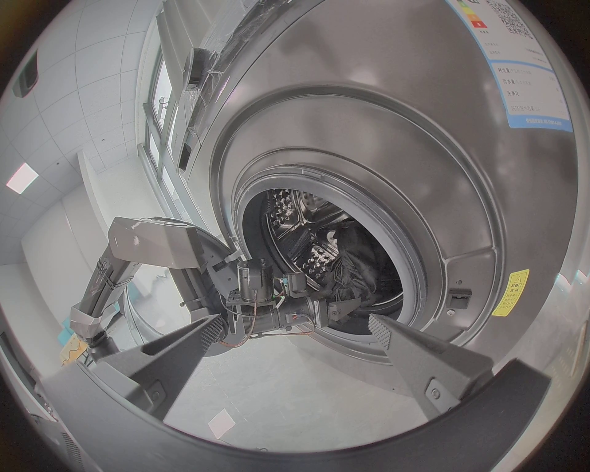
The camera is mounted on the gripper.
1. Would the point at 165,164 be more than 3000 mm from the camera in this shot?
No
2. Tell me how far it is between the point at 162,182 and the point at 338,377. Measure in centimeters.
411
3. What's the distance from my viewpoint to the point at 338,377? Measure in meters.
0.41
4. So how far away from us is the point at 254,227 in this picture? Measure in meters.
0.30
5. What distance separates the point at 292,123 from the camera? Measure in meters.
0.12
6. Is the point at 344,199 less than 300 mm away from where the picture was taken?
Yes
